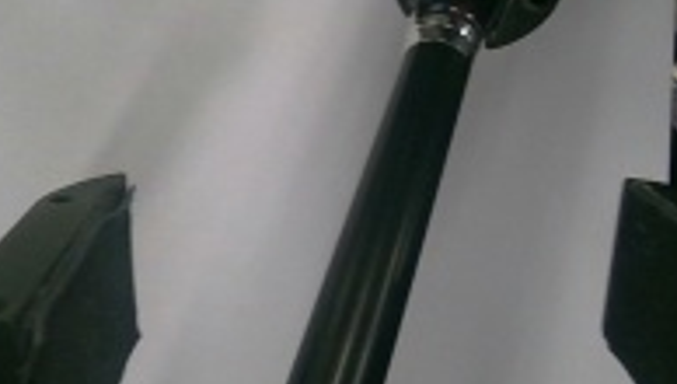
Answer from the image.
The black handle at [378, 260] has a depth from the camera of 0.101 meters.
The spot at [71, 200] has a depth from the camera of 0.091 meters.
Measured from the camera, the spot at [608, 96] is 0.269 meters away.
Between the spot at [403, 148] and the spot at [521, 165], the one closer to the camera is the spot at [403, 148].
